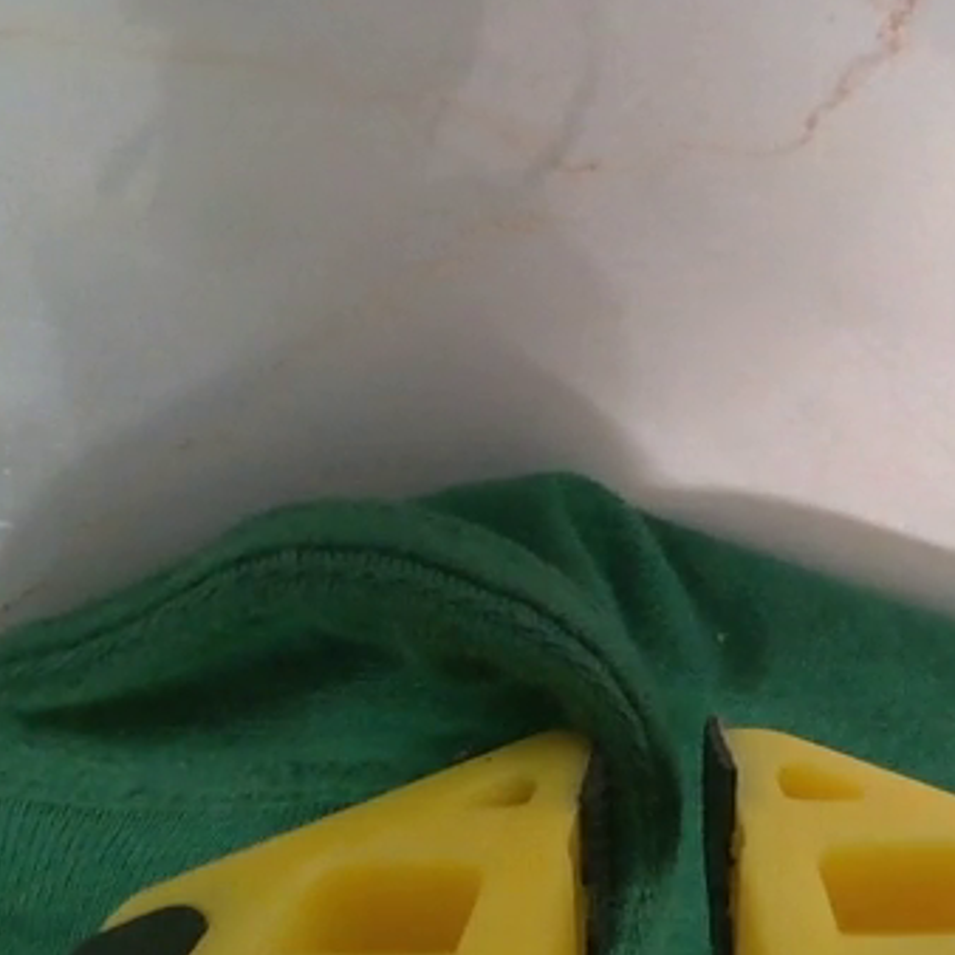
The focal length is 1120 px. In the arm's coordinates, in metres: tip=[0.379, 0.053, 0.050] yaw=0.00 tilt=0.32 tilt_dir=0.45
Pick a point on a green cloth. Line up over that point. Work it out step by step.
Green cloth: at (334, 654)
Going straight down, the gripper lands at: (658, 784)
Error right in the image ~ -0.026 m
Error up in the image ~ 0.006 m
Image right, in the arm's axes = (cos(yaw), sin(yaw)) = (cos(0.00), sin(0.00)) = (1.000, 0.000)
Image up, in the arm's axes = (-sin(yaw), cos(yaw)) = (0.000, 1.000)
Move = error right * image right + error up * image up = -0.026 * (1.000, 0.000) + 0.006 * (0.000, 1.000) = (-0.026, 0.006) m
New position = tip + move = (0.379, 0.053) + (-0.026, 0.006) = (0.353, 0.059) m
Length of the move = sqrt((-0.026)**2 + 0.006**2) = 0.027 m
Lined up before moving (within 0.02 m)? 0.027 >= 0.02, so no
